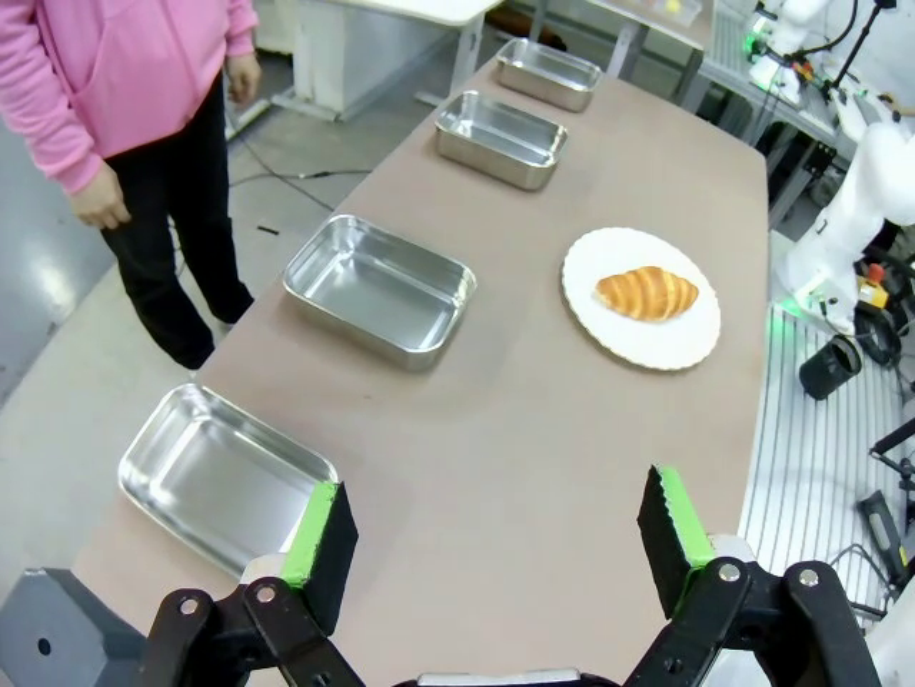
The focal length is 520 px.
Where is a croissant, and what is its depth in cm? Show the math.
Position in the image: (649, 294)
Edges: (646, 266), (646, 321)
Size in the image = 321 - 266 = 55 px
Physical size: about 6.8 cm
Depth = focal length * physical size / size in the image = 520 * 6.8 / 55 = 64.3 cm
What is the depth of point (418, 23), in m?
2.258
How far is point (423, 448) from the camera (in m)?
0.501
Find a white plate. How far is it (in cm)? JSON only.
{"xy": [675, 344], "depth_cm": 60.4}
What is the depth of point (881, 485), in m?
0.727
